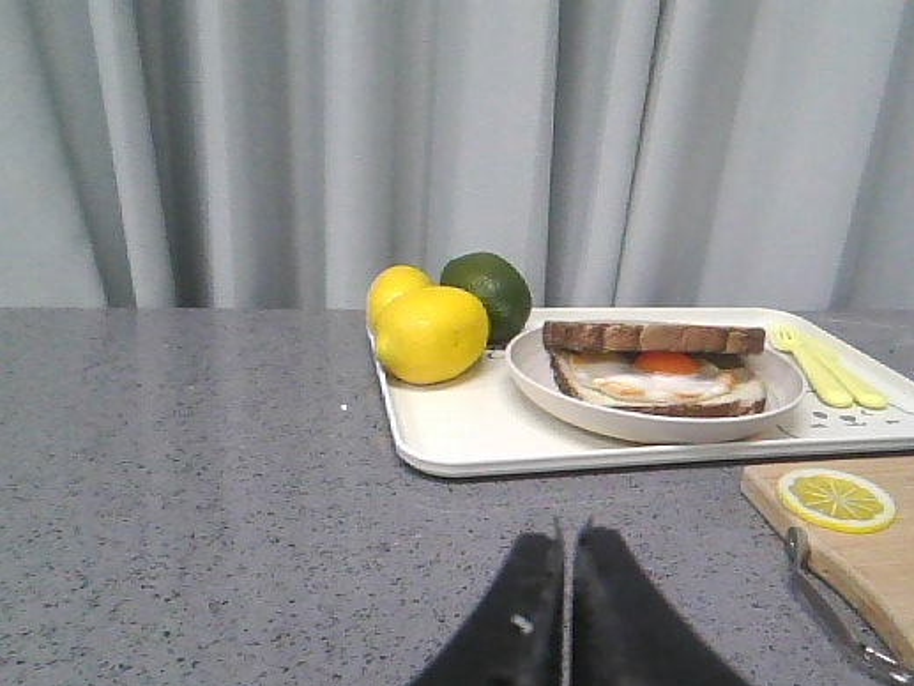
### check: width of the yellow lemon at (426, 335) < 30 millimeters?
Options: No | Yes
No

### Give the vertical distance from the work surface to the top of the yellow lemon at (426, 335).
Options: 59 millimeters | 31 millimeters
59 millimeters

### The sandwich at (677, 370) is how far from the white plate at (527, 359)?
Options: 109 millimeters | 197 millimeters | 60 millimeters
109 millimeters

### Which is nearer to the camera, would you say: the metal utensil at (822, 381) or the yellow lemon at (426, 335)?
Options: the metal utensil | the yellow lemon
the yellow lemon

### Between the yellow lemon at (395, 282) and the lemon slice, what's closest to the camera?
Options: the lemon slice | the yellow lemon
the lemon slice

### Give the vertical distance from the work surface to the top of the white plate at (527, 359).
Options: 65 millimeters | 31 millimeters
31 millimeters

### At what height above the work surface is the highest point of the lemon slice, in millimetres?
18 millimeters

